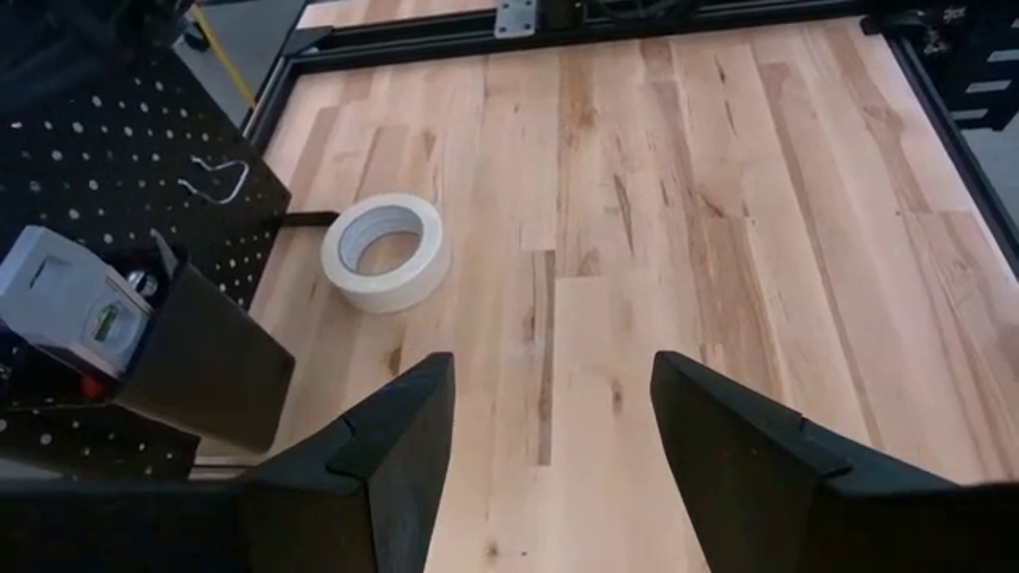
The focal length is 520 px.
> which direction does the white tape roll need to be dragged to reach the metal hook, right or left?
left
> Is the white tape roll narrow enough to be grasped by fingers that can open only to 8.3 inches? Return a boolean.
true
